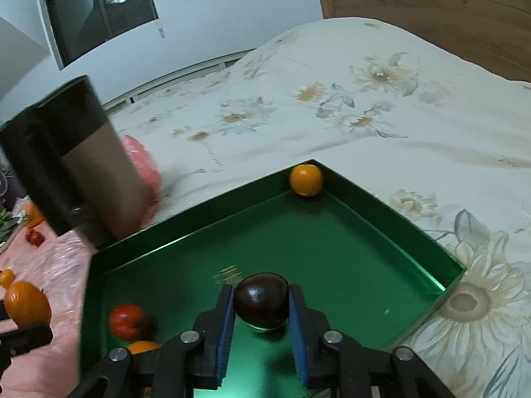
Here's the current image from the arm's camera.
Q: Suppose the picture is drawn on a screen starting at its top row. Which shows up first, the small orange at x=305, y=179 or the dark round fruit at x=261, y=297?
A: The small orange.
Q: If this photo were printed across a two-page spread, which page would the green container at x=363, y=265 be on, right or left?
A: Right.
